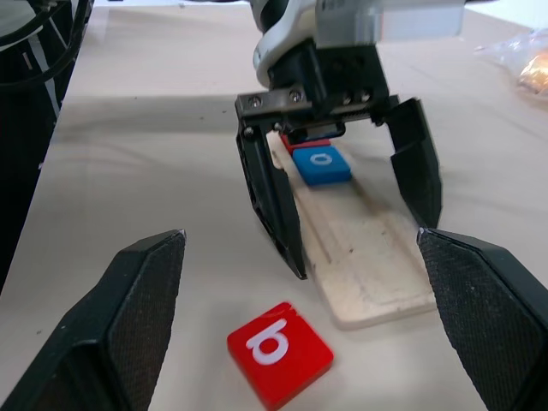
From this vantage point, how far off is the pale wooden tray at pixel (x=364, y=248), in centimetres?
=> roughly 17.4cm
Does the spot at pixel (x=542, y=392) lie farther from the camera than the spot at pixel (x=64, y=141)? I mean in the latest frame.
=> no
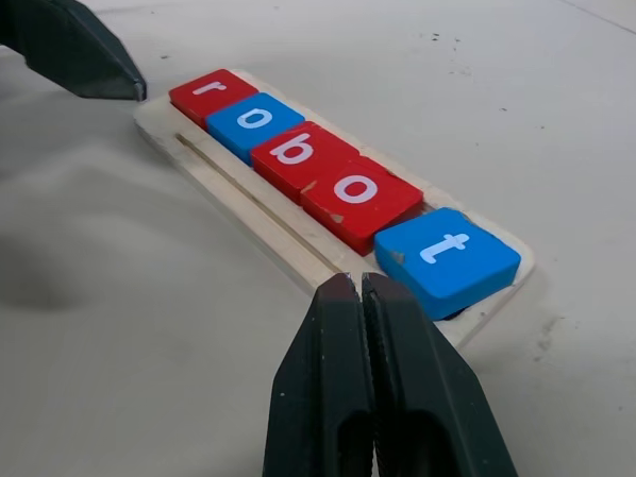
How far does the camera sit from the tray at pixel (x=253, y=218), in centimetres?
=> roughly 14.6cm
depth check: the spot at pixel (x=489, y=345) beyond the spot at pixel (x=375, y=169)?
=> no
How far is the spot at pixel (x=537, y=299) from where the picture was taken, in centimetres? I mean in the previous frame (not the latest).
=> roughly 6.3cm
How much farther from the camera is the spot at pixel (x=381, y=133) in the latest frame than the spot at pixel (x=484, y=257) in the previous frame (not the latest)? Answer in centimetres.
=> 10.5cm
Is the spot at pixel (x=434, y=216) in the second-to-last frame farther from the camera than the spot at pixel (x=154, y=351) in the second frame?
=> yes
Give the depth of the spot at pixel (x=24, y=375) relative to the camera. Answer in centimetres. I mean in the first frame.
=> roughly 5.3cm
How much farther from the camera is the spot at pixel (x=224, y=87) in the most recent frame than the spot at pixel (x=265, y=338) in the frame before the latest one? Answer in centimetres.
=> 6.1cm
